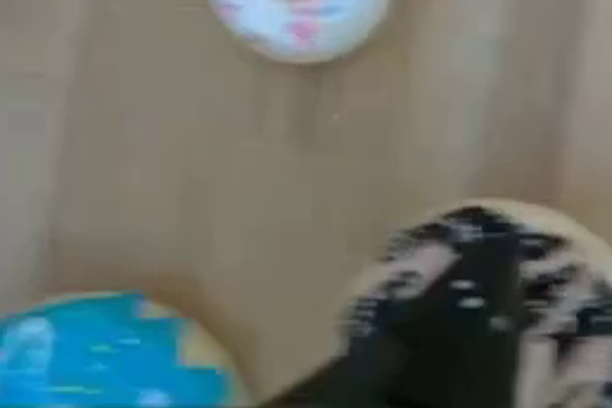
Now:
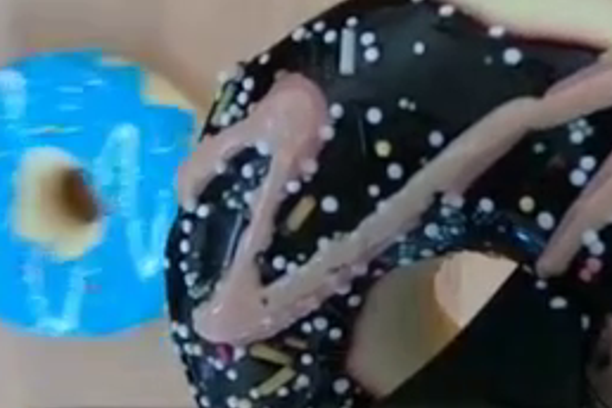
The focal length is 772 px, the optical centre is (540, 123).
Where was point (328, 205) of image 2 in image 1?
moved
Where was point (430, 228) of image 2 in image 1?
moved
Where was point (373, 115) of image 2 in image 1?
moved
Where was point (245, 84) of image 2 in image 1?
moved
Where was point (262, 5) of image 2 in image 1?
[313, 257]
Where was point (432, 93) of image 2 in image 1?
moved
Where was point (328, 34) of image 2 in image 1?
moved
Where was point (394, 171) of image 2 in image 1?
moved
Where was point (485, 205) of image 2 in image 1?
moved
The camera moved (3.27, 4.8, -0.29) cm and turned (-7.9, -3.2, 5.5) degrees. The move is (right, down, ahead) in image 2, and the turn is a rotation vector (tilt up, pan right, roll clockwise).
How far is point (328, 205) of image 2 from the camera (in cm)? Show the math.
Same point in image 1: it moved, so can't triangulate
Estimated depth ≈ 8.9 cm
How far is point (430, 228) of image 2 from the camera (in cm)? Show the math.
Same point in image 1: it moved, so can't triangulate
Estimated depth ≈ 8.6 cm
